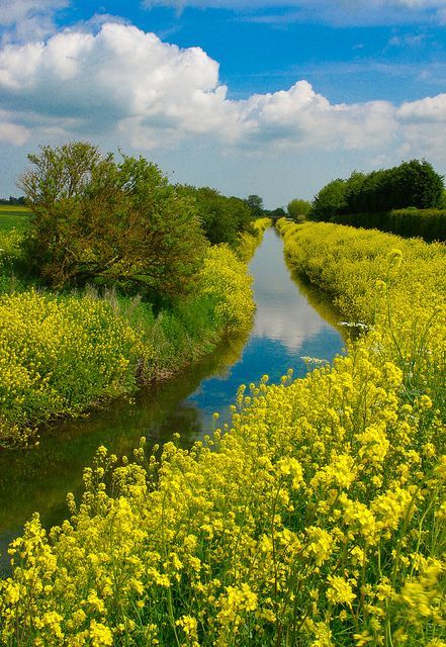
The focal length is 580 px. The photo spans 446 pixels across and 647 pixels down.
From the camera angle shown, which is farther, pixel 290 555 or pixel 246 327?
pixel 246 327

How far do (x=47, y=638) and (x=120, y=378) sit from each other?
8.58 m

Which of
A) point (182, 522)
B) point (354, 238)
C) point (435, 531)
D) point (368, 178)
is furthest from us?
point (368, 178)

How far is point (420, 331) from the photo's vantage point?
6.50m

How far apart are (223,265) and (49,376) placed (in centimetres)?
1249

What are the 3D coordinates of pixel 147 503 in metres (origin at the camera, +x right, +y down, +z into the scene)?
(-0.62, 1.47, 4.72)

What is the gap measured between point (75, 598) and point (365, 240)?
27237mm

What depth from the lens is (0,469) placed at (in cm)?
820

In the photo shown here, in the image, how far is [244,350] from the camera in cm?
1534

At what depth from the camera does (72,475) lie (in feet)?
27.1

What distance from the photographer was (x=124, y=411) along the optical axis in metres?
10.7

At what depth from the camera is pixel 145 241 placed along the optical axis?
14.0 metres

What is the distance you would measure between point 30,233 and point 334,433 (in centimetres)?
1046

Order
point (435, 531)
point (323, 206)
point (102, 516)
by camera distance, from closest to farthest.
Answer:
point (435, 531)
point (102, 516)
point (323, 206)

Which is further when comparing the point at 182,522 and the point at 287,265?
the point at 287,265

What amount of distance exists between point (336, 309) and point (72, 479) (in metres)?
14.5

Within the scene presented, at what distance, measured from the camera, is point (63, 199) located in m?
12.9

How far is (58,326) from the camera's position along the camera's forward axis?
422 inches

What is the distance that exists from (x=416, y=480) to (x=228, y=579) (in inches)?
58.1

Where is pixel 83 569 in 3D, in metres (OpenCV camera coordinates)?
(-0.94, 1.66, 3.91)

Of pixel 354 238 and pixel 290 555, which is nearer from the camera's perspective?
pixel 290 555

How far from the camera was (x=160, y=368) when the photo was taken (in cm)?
1287

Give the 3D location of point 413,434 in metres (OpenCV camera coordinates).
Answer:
(1.54, 0.89, 4.68)
